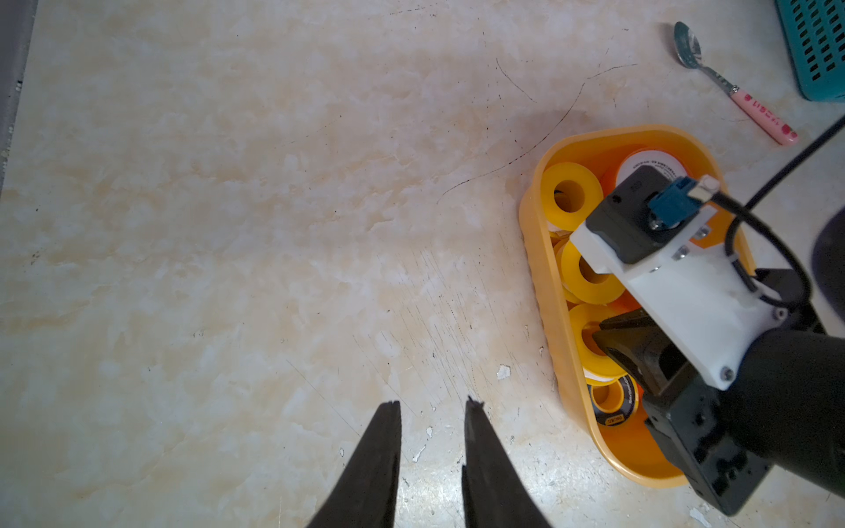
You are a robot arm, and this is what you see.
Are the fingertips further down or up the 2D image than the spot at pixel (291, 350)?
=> down
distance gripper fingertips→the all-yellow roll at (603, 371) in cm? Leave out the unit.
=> 19.5
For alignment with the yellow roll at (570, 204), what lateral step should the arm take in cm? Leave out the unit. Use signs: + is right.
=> 13.1
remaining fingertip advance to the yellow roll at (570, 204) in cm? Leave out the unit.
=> 19.4
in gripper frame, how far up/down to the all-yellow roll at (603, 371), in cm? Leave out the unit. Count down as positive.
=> 9.1
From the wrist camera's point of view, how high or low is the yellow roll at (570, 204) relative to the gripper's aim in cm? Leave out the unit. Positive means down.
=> -0.6
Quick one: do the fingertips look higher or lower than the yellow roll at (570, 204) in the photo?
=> lower
